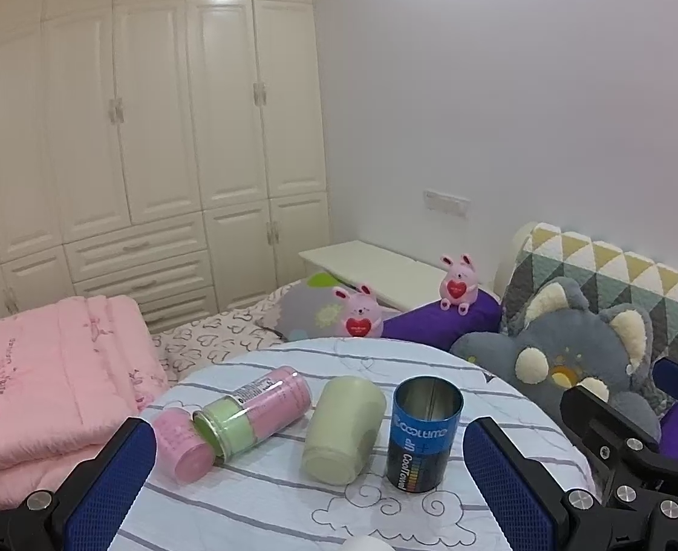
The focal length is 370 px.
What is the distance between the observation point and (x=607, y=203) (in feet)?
2.982

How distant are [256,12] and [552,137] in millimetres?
1710

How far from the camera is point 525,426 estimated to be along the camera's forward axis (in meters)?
0.399

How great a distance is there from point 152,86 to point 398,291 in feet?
5.155

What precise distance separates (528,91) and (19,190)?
2232mm

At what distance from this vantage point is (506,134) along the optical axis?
1175 millimetres

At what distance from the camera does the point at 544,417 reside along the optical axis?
1.364 ft

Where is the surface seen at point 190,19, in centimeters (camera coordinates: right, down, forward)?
(-74.7, -141.5, 154.7)

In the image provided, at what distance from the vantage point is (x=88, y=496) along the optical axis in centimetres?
5.9

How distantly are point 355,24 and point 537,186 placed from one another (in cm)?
127.8

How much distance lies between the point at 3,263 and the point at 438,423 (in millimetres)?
2073

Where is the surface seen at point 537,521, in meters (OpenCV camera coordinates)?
(0.047, 0.054, 0.062)

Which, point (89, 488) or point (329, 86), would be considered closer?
point (89, 488)

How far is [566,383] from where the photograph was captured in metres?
0.736

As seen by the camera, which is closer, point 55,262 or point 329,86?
point 55,262

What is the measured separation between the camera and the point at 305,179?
86.55 inches

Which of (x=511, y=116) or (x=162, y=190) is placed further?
(x=162, y=190)

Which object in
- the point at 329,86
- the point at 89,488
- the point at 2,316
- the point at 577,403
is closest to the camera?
the point at 89,488

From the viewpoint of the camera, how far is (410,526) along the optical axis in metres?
0.286

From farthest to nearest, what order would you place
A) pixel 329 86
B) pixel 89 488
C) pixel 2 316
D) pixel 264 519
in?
pixel 329 86, pixel 2 316, pixel 264 519, pixel 89 488

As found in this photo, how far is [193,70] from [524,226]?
1.730m

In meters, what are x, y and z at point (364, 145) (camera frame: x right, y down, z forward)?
(0.140, -0.684, 1.878)

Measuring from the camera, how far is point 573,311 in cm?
80.2
